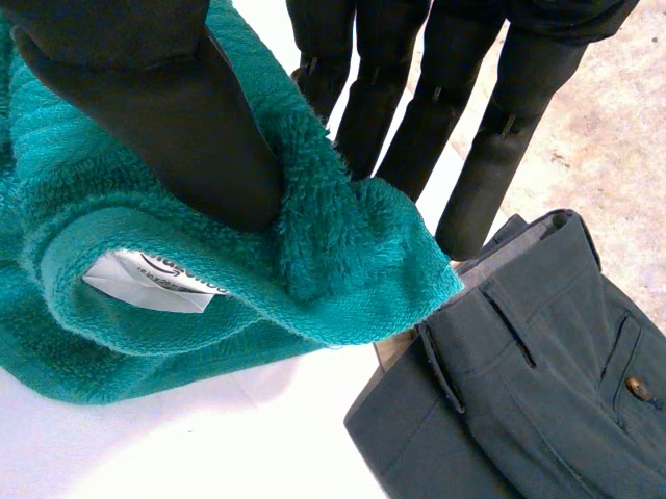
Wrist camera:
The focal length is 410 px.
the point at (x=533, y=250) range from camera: 11.1 inches
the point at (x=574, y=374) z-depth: 9.6 inches
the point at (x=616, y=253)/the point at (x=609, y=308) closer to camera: the point at (x=609, y=308)
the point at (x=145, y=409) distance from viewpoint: 6.7 inches
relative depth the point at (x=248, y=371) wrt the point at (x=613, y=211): -14.0 inches
